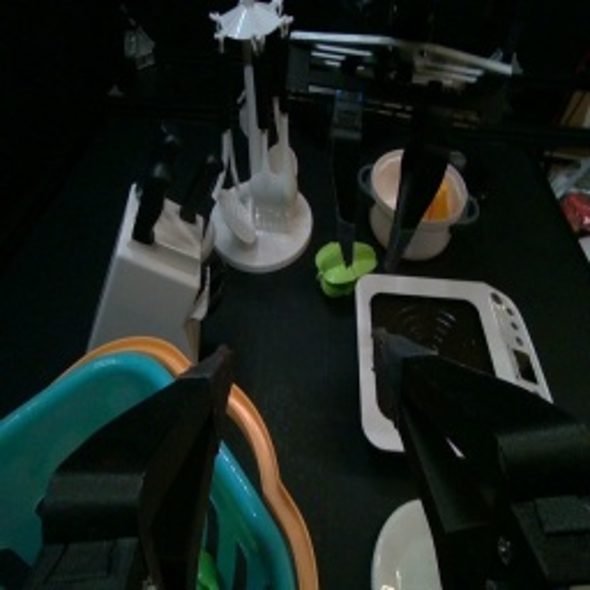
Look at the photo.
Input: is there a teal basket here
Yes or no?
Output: Yes.
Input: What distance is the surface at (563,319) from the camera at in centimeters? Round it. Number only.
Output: 41
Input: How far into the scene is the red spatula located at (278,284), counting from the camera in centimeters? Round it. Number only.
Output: Not in view.
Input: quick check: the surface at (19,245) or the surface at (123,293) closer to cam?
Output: surface at (123,293)
